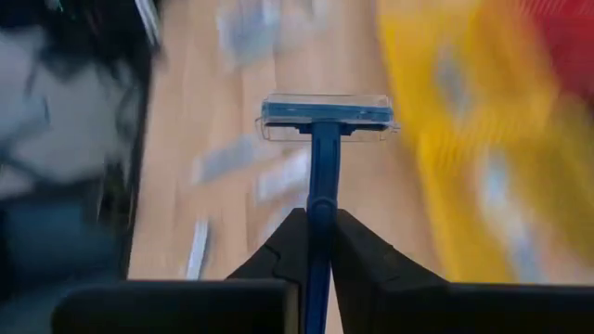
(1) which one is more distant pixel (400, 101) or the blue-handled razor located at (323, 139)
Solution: Pixel (400, 101)
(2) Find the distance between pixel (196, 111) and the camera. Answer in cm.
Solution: 40.9 cm
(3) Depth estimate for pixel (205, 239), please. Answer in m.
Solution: 0.322 m
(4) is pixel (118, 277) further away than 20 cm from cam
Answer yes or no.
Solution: Yes
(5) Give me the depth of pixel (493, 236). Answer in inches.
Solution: 10.1 in
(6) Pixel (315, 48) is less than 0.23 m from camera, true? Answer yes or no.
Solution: No
